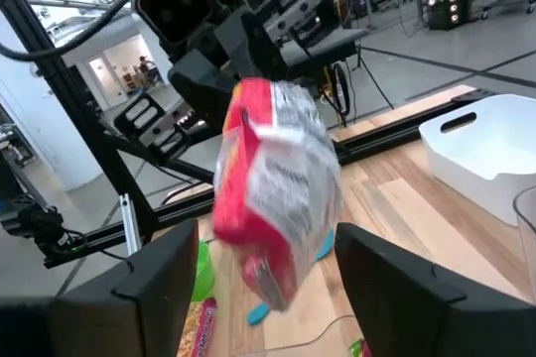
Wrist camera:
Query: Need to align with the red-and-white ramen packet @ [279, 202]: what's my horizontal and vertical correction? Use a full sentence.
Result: The in-plane displacement between the gripper axis and the red-and-white ramen packet @ [279, 202] amounts to 0.4 centimeters right and 0.7 centimeters up.
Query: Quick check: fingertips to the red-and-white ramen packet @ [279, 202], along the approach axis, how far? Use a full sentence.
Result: Moving straight along its axis, the tool tip reaches the level of the red-and-white ramen packet @ [279, 202] after 1.0 centimeters.
